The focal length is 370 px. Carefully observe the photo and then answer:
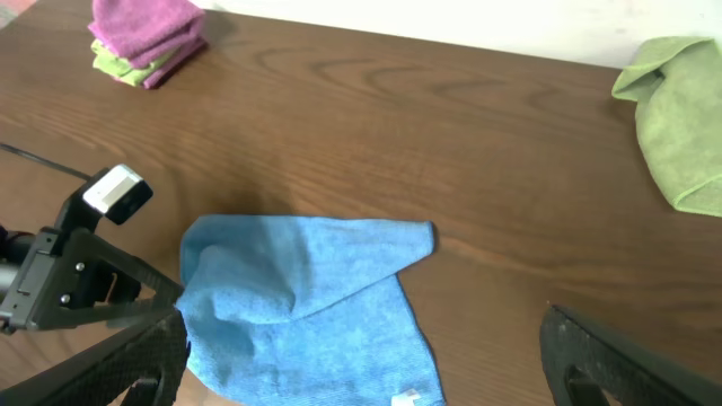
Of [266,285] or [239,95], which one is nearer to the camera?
[266,285]

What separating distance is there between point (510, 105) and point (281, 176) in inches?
12.84

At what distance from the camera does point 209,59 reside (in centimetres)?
62.4

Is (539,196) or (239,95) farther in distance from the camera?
(239,95)

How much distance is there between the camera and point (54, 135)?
577 millimetres

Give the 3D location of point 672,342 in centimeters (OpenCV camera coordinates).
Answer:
(29.6, 13.2, 34.0)

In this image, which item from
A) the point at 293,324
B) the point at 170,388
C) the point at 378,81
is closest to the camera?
the point at 170,388

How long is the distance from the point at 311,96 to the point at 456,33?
0.246 m

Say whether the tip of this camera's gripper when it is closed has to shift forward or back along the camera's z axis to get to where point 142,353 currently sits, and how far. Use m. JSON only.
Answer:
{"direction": "back", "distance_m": 0.018}

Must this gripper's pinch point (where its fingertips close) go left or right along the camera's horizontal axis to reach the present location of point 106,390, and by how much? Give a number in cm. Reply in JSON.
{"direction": "left", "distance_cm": 4.6}

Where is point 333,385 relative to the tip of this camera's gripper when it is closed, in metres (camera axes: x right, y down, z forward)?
(-0.023, 0.144, 0.259)

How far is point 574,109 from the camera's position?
48.4 centimetres

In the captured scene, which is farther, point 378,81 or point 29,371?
point 378,81

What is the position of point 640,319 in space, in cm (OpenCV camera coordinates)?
(27.5, 11.5, 35.3)

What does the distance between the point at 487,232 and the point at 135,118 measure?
54.8 cm

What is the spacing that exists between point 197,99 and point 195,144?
0.092 meters

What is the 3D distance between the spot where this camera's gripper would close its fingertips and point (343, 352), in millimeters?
298

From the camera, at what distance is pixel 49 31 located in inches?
28.71

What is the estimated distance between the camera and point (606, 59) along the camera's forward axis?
0.517 meters

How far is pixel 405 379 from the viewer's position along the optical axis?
1.147ft

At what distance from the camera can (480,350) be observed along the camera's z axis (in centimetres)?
35.6

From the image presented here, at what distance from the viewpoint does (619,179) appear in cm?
42.8

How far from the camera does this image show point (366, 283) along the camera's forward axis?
1.315 feet

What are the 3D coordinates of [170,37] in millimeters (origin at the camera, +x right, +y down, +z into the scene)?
(-296, -260, 576)

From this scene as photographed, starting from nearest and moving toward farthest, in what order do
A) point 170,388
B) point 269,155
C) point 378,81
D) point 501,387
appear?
point 170,388, point 501,387, point 269,155, point 378,81

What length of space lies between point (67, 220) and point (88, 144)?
0.355 metres

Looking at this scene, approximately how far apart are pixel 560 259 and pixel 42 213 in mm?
666
